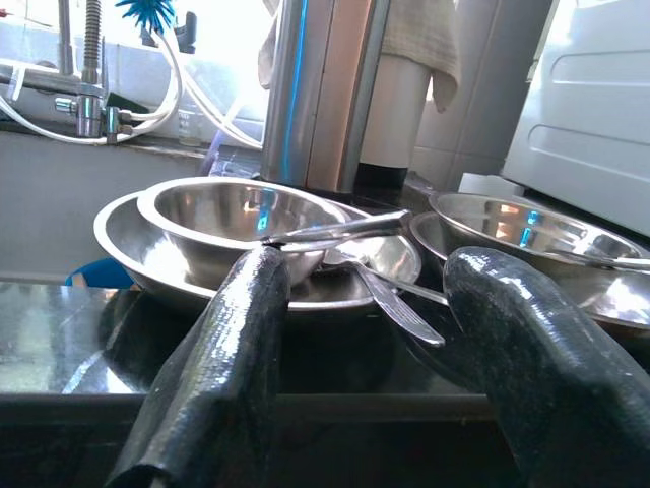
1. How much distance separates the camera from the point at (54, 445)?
Roughly 14.8 centimetres.
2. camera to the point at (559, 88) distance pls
The depth is 50.5 centimetres.
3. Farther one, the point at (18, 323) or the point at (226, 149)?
That would be the point at (226, 149).
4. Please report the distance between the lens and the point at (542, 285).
I'd estimate 7.2 centimetres.
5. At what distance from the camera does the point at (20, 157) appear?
Looks like 54.9 centimetres.
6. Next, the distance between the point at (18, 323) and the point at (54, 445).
About 5.7 centimetres, straight-line.
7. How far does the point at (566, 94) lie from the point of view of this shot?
Roughly 49.2 centimetres.
